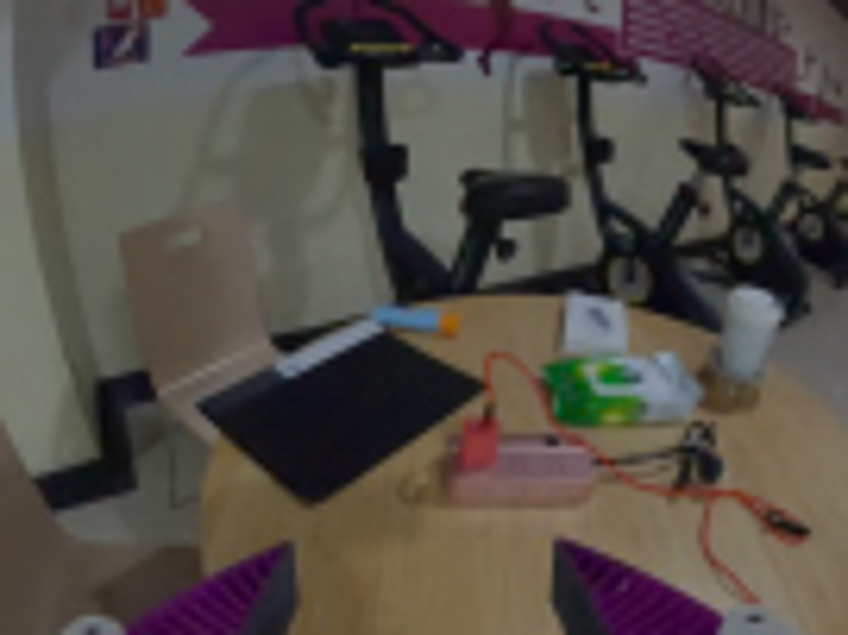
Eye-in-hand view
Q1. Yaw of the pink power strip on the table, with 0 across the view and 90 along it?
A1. roughly 1°

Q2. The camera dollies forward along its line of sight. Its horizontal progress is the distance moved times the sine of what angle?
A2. roughly 63°

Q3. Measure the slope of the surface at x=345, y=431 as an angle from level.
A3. roughly 4°

